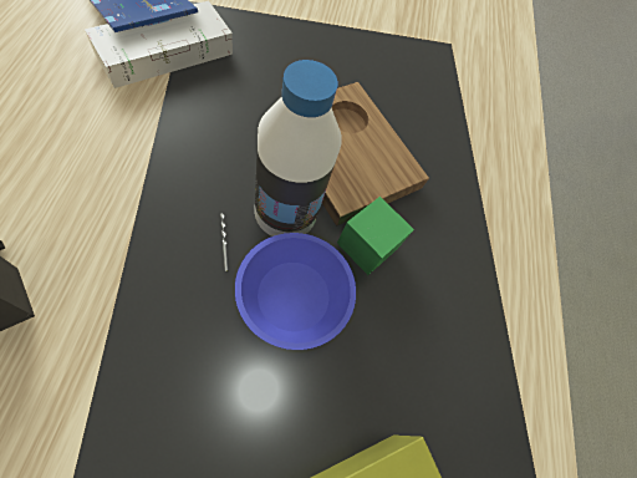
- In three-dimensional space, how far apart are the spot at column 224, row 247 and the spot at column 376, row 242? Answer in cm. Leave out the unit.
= 12.2
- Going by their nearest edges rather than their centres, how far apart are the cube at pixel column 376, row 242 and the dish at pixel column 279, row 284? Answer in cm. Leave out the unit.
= 1.6
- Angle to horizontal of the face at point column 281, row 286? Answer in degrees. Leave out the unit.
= 0
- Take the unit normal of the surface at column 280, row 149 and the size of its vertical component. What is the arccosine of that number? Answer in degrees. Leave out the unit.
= 64
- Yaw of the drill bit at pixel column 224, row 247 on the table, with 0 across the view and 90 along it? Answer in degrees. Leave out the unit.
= 80
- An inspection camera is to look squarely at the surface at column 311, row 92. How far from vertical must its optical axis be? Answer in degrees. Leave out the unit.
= 1
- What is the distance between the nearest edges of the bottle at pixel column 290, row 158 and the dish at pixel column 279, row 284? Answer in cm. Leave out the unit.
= 0.5
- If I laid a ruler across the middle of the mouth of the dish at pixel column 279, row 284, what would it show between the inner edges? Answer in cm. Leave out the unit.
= 8.2
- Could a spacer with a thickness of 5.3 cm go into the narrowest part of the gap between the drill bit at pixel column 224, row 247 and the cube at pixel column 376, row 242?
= yes
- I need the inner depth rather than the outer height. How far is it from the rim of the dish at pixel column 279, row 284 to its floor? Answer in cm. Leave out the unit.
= 2.1
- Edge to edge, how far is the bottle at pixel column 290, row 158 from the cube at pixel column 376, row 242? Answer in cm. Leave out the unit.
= 2.5
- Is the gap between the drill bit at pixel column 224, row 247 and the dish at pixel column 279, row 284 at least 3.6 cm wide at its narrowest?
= no
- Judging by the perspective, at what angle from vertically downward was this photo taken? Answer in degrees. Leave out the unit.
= 27
